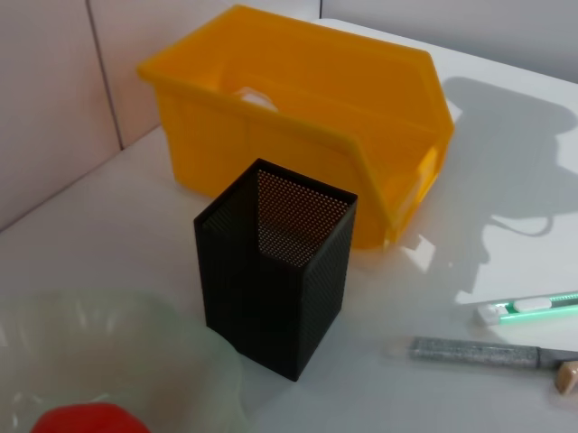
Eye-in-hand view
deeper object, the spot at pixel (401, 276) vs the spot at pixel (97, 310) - the spot at pixel (401, 276)
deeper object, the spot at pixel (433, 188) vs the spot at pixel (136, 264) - the spot at pixel (433, 188)
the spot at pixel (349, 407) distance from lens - 13.6 inches
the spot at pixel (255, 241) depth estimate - 15.4 inches
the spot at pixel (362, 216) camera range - 15.5 inches
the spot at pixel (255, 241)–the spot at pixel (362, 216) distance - 3.1 inches
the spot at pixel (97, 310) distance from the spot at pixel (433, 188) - 12.2 inches
